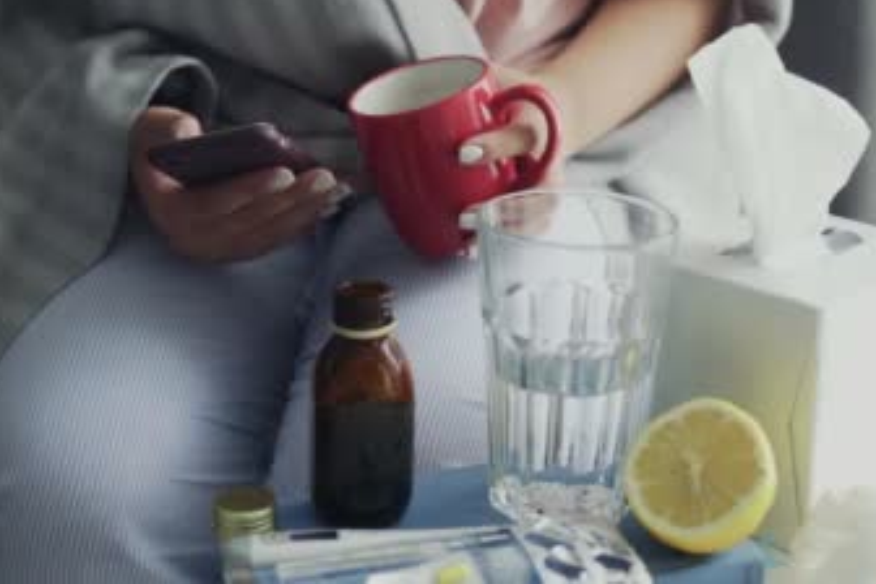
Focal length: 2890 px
I'd like to know the width of the glass of water near 569,345.
a) 8 centimeters b) 5 centimeters
a)
I'd like to know the width of the brown medicine bottle near 363,413.
a) 1 centimeter b) 2 centimeters c) 4 centimeters
c)
I'd like to know the width of the red mug.
a) 10 centimeters b) 16 centimeters
a)
How far back from the lens is the white tissue?
a) 139 centimeters b) 70 centimeters c) 275 centimeters d) 542 centimeters
a)
What is the real-world size of the brown medicine bottle near 363,413 at its longest?
a) 11 centimeters b) 23 centimeters
a)
Compute the depth of the smartphone in camera coordinates.
a) 655 centimeters b) 1377 centimeters c) 312 centimeters d) 148 centimeters
d)
Check the length of the glass of water near 569,345.
a) 36 centimeters b) 56 centimeters c) 15 centimeters d) 24 centimeters
c)
